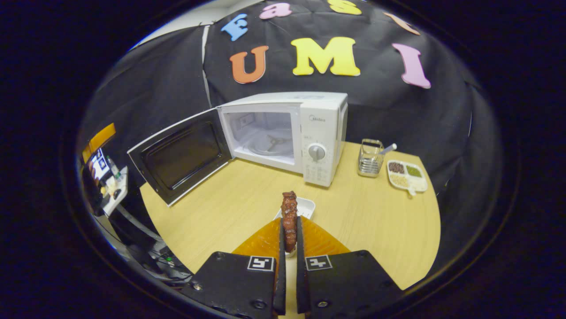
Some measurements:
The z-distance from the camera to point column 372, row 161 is 0.402 metres.
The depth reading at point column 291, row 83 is 0.665 metres.
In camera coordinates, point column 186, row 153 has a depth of 0.403 metres.
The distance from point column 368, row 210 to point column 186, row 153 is 0.593 metres.
